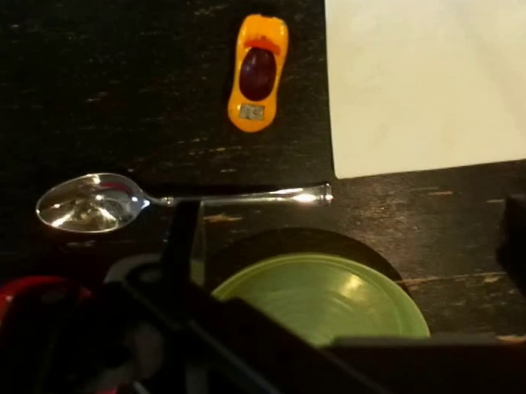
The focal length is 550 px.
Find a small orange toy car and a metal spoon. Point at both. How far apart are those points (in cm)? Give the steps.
Small orange toy car: at (264, 37), depth ~ 32.6 cm
Metal spoon: at (97, 202), depth ~ 36.5 cm
Gap across the image ~ 14.9 cm
Depth gap = 36.5 - 32.6 = 3.9 cm
Total distance = sqrt(gap across the image**2 + depth gap**2) = sqrt(14.9**2 + 3.9**2) = 15.4 cm
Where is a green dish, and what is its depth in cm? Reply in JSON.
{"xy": [331, 298], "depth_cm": 40.1}
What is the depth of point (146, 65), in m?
0.348
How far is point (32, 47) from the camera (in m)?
0.344
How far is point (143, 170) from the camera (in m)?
0.371
